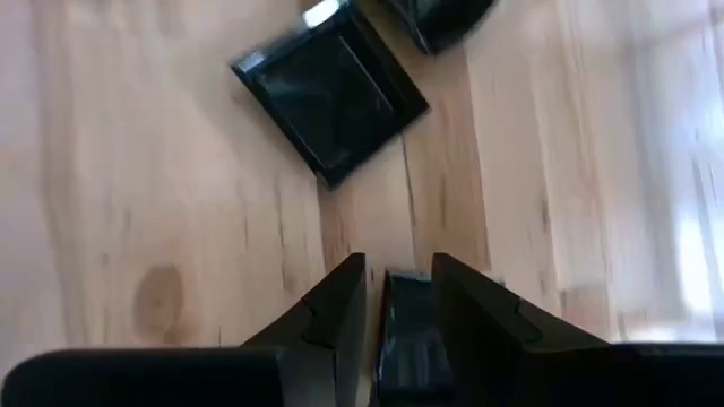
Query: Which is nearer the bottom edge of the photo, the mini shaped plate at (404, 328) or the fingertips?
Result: The mini shaped plate at (404, 328).
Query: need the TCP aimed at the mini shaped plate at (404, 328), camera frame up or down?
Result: Down.
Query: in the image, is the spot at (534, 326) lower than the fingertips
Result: Yes.
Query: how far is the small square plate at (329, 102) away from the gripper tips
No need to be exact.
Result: About 3 in.
